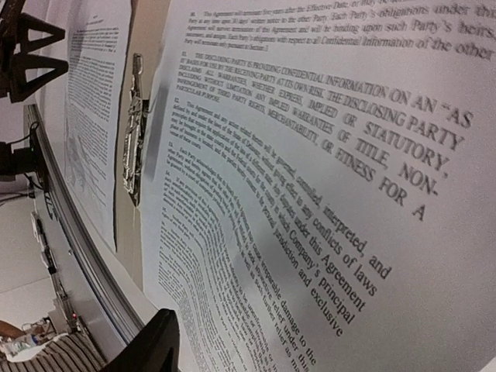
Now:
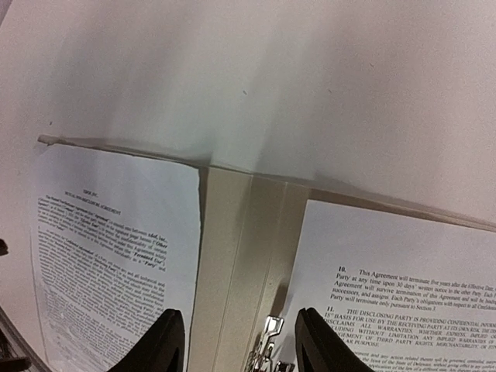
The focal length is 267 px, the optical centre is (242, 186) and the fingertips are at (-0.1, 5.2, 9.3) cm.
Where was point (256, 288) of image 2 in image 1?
[150, 44]
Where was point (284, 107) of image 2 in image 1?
out of view
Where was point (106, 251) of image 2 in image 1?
[94, 52]
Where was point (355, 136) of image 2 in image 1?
out of view
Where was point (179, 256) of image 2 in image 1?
[122, 36]
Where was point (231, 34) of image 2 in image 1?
out of view
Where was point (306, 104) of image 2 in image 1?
out of view
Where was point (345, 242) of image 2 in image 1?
out of view
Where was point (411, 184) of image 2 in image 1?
out of view
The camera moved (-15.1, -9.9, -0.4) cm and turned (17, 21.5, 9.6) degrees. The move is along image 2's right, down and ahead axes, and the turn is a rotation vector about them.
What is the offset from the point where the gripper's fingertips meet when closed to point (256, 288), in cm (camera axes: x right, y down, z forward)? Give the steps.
Match in image 1: (150, 44)
Lens distortion: too large to triangulate
Estimated depth ≈ 15.4 cm
Right of the camera ≈ 0.9 cm
Down from the camera ≈ 6.2 cm
From the fingertips = (right, down, depth) - fingertips = (0.9, 6.2, 15.4) - (-0.1, 5.2, 9.3) = (1.0, 1.0, 6.1) cm
If I closed now, would that point be between the fingertips? no
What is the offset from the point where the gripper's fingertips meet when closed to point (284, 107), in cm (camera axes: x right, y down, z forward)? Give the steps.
Match in image 1: out of view, so can't triangulate
Estimated depth ≈ 14.8 cm
Right of the camera ≈ 2.4 cm
Down from the camera ≈ -4.6 cm
From the fingertips = (right, down, depth) - fingertips = (2.4, -4.6, 14.8) - (-0.1, 5.2, 9.3) = (2.5, -9.8, 5.5) cm
If I closed now, would that point be between the fingertips? no
